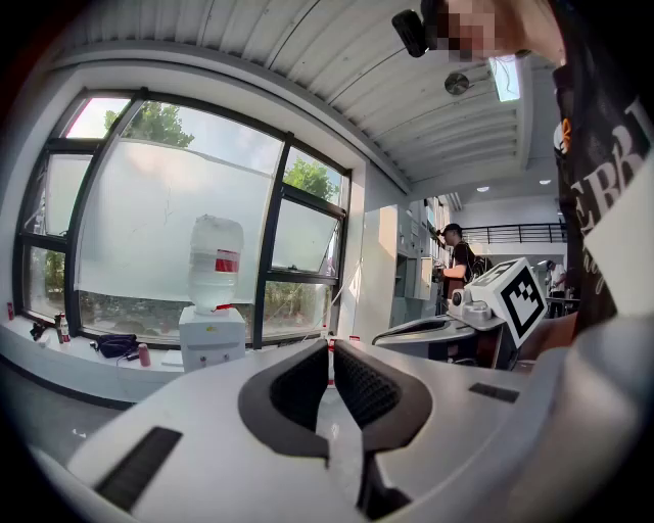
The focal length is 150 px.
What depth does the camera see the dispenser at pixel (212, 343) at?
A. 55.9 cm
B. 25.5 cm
A. 55.9 cm

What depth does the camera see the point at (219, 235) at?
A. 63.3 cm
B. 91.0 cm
A. 63.3 cm

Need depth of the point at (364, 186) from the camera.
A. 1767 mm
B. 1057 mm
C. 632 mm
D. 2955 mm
A. 1767 mm

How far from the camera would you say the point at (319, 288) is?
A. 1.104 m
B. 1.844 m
B. 1.844 m

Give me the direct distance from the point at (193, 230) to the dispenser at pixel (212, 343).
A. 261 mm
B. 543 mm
B. 543 mm

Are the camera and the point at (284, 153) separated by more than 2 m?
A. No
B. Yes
A. No

